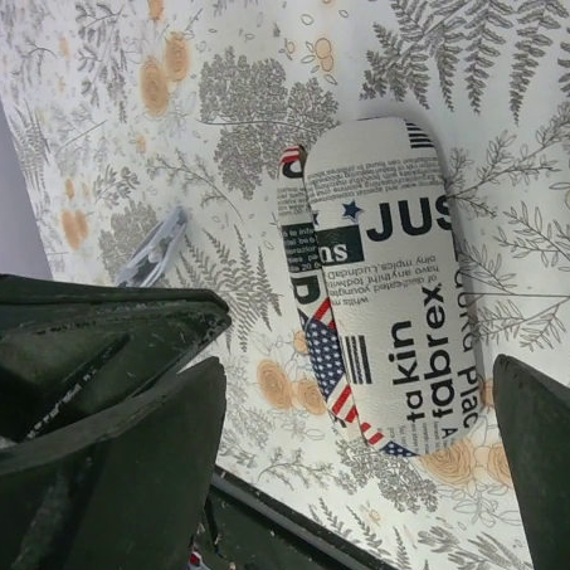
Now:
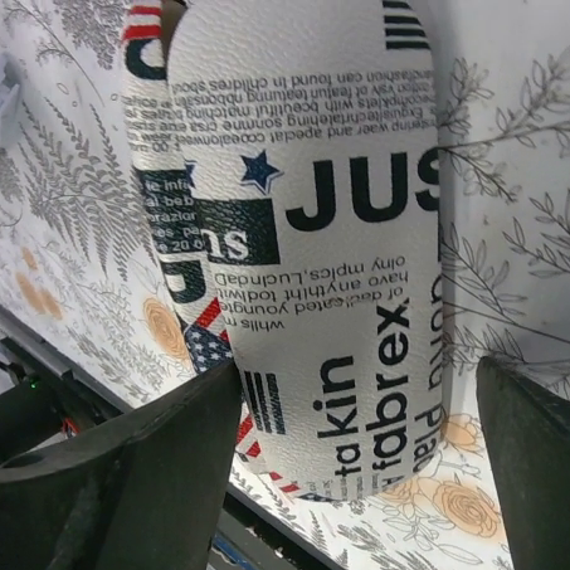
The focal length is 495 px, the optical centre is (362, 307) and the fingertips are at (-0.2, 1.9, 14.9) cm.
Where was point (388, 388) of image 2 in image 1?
[435, 345]
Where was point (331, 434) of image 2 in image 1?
[401, 381]
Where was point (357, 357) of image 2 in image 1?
[413, 322]
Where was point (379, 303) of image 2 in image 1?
[423, 285]
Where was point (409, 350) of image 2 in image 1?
[446, 318]
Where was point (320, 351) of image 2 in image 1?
[390, 317]
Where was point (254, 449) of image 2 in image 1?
[352, 413]
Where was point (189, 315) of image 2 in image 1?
[310, 311]
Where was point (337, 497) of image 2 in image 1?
[410, 448]
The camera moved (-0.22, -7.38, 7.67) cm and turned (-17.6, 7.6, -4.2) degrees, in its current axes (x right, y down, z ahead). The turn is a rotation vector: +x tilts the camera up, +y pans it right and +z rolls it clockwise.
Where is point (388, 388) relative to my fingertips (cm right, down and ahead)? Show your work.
In image 1: (435, 345)
Lens distortion: small
Corrected for the turn = (435, 345) rotated by (17.6, -7.6, 4.2) degrees = (372, 194)
Shift in y = 194 - 388 = -194 px
Pixels from centre = 194 - 307 = -113 px
Depth = (focal length * move down - pixels from centre * move ahead) / shift = (495 * (-7.38) - (-113) * 7.67) / (-194) = (-3653.1 - (-866.71)) / (-194) = -2786.39 / (-194) = 14.4 cm
Right of the camera = (x - centre x) * depth / focal length = (388 - 362) * 14.4 / 495 = 0.8 cm
Down from the camera = (y - centre y) * depth / focal length = (388 - 307) * 14.4 / 495 = 2.4 cm
Offset = (right, down, depth) - fingertips = (0.8, 2.4, 14.4) - (-0.2, 1.9, 14.9) = (1.0, 0.5, -0.5) cm
Between the fingers? yes
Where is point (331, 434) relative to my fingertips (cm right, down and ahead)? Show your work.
In image 1: (401, 381)
Lens distortion: small
Corrected for the turn = (401, 381) rotated by (17.6, -7.6, 4.2) degrees = (335, 228)
Shift in y = 228 - 434 = -206 px
Pixels from centre = 228 - 307 = -79 px
Depth = (focal length * move down - pixels from centre * move ahead) / shift = (495 * (-7.38) - (-79) * 7.67) / (-206) = (-3653.1 - (-605.93)) / (-206) = -3047.17 / (-206) = 14.8 cm
Right of the camera = (x - centre x) * depth / focal length = (331 - 362) * 14.8 / 495 = -0.9 cm
Down from the camera = (y - centre y) * depth / focal length = (434 - 307) * 14.8 / 495 = 3.8 cm
Offset = (right, down, depth) - fingertips = (-0.9, 3.8, 14.8) - (-0.2, 1.9, 14.9) = (-0.7, 1.9, -0.1) cm
Between the fingers? maybe
